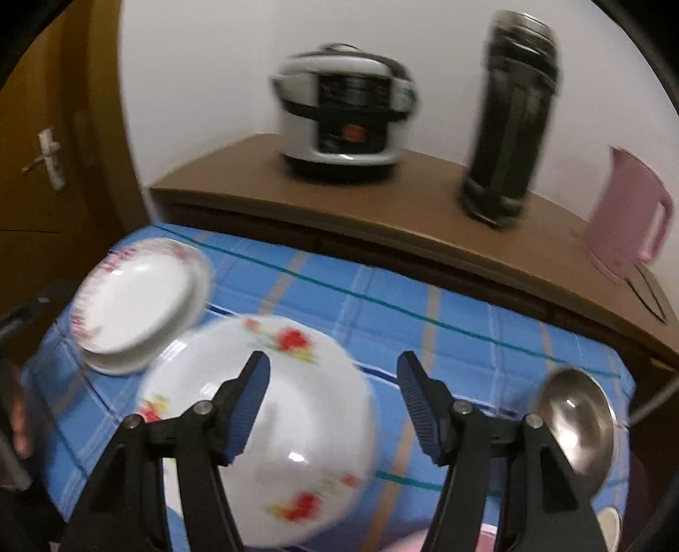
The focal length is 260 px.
> What distance separates the point at column 454, row 151 from the glossy white bowl located at column 297, row 425? Answer in a sentence.
I get 25.6 inches.
> What is the distance between the camera and the point at column 261, row 243? Tell me briefly.
Depth: 13.1 inches.
> Please report the distance between the lens and the glossy white bowl located at column 297, row 425. Tell me briefly.
Approximately 6.8 inches.
> Need depth of the point at column 146, row 152 from the camera. Tell me briefly.
13.8 inches or so.
> quick check: the point at column 454, row 151 or the point at column 269, row 310 closer to cam? Answer in a sentence.
Pretty sure it's the point at column 269, row 310.
> Less than 30 inches from the camera: is that where the point at column 455, row 201 is? Write 1 for yes and 0 for no.
1
> What is the Euclidean distance between the point at column 476, row 299 and the point at column 215, row 301? Tell me briefly.
About 12.4 inches.
> I wonder if the point at column 476, row 299 is further away from the camera than the point at column 215, row 301. Write 1 for yes and 0 for no.
1
